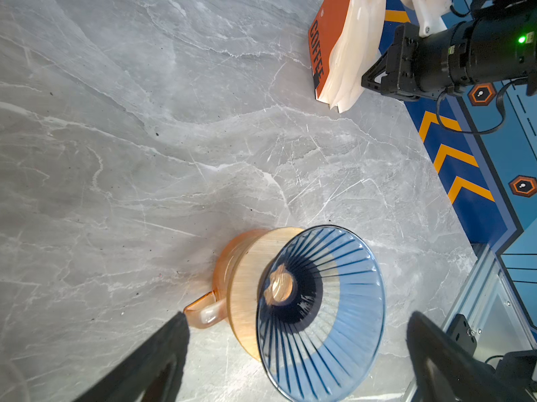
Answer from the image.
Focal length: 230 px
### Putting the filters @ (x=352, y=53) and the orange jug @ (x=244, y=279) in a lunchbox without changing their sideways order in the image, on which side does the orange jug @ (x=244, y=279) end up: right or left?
left

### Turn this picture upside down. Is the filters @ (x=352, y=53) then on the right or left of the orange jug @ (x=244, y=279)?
left

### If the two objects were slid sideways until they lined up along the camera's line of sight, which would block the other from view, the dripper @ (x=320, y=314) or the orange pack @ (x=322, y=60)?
the dripper

